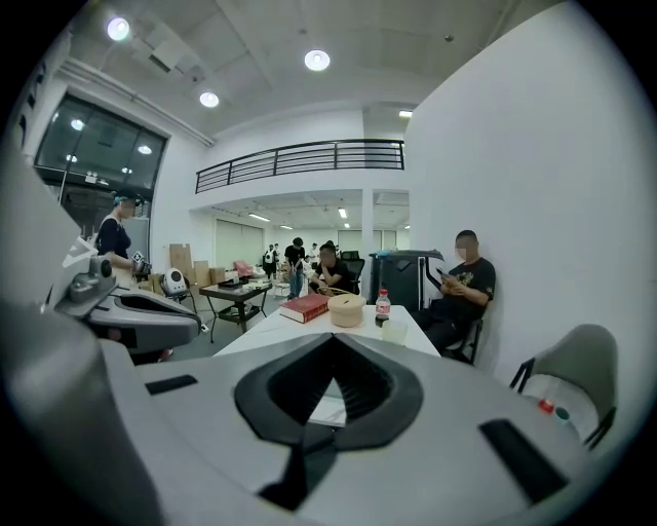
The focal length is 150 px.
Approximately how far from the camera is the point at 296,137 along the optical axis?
3449 mm

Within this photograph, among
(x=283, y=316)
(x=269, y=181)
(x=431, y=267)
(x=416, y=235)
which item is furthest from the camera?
(x=269, y=181)

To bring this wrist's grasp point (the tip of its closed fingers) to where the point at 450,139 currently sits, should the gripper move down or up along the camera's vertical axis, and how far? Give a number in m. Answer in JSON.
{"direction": "up", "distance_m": 1.447}

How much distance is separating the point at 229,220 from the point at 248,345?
6993 millimetres

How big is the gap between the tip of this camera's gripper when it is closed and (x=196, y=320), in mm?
135

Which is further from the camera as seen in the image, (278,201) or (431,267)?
(278,201)

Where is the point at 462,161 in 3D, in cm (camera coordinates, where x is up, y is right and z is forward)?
(99.5, 132.3, 115.5)

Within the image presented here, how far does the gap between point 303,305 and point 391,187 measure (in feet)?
10.304

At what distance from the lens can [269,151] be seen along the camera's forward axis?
348.6cm

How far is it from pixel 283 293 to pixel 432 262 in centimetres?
344.3

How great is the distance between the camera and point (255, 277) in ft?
23.117

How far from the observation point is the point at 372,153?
314.4 cm

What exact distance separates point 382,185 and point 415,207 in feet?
2.851

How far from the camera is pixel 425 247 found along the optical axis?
2.167 metres

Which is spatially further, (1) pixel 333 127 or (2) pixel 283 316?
(1) pixel 333 127

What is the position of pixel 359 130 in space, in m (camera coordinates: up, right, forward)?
(3.213, 0.658, 3.217)

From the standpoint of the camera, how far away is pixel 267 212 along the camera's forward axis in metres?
5.397

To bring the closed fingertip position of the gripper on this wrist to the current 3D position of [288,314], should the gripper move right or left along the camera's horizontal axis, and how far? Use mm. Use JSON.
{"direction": "left", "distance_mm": 206}

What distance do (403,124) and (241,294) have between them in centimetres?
605.6

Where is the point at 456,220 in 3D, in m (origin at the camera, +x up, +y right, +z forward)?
(0.414, 1.325, 1.391)

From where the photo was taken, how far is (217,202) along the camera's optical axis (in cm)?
371.9

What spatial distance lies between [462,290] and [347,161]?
3.427m

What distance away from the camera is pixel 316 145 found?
333.8cm

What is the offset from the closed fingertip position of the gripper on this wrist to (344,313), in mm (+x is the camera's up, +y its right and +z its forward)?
(-172, 51, 501)

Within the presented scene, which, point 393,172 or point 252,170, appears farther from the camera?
point 252,170

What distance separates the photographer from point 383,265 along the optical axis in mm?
1695

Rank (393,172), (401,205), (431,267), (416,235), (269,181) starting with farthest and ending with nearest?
(401,205)
(269,181)
(393,172)
(416,235)
(431,267)
